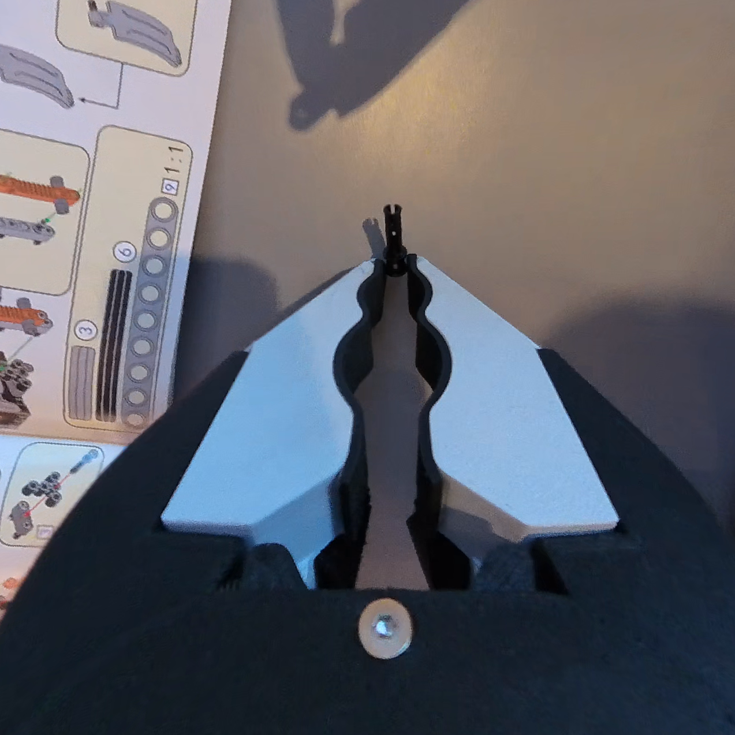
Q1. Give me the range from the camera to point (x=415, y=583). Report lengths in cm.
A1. 19.7 centimetres.

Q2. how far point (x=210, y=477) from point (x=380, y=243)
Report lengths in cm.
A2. 9.7 centimetres.

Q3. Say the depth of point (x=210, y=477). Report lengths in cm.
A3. 7.6 centimetres.

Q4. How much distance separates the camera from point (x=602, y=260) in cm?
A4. 15.8 centimetres.

